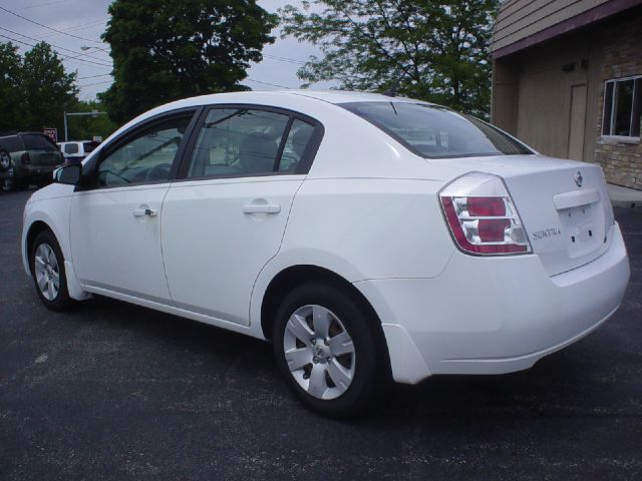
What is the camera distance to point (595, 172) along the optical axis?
351 cm

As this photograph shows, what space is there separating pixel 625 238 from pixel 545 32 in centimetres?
811

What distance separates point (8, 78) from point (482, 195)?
2426 inches

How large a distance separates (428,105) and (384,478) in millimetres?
2323

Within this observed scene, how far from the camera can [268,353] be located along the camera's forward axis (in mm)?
4281

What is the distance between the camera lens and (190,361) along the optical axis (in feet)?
13.5

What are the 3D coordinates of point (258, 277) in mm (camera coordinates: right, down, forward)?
(-324, 189, 3428)

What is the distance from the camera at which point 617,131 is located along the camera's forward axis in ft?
43.6

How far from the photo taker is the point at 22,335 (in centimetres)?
471

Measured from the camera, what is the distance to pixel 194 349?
14.3ft

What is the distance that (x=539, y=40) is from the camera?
14852mm

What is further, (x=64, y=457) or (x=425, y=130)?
(x=425, y=130)

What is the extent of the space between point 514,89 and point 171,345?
55.6ft

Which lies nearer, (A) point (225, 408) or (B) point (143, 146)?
(A) point (225, 408)

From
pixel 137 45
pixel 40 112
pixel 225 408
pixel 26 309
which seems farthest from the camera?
pixel 40 112

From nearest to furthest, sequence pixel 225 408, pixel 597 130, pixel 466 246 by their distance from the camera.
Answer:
pixel 466 246 → pixel 225 408 → pixel 597 130

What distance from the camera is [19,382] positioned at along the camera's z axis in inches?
150

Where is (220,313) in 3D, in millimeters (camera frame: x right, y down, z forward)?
(-565, 408, 3721)

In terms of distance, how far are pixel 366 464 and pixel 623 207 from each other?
9261 millimetres

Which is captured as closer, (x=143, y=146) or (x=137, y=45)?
(x=143, y=146)

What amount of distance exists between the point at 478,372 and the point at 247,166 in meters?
1.67

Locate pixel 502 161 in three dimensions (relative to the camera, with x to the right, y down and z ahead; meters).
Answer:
(0.87, -0.38, 3.18)

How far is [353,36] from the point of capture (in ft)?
75.8
